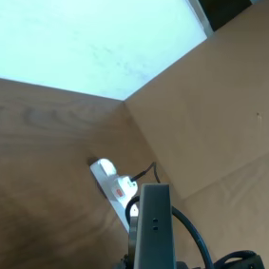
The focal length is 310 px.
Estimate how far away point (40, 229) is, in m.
0.471
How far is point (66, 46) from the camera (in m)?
0.615
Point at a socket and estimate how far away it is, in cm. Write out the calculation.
Pixel: (108, 176)
Opposite edges: (107, 198), (136, 181)
Apparent span = sqrt((136 - 107)**2 + (198 - 181)**2) = 34 px
True span ~ 7.3 cm
Depth = focal length * true span / apparent span = 310 * 7.3 / 34 = 66.6 cm
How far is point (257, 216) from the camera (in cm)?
101.2
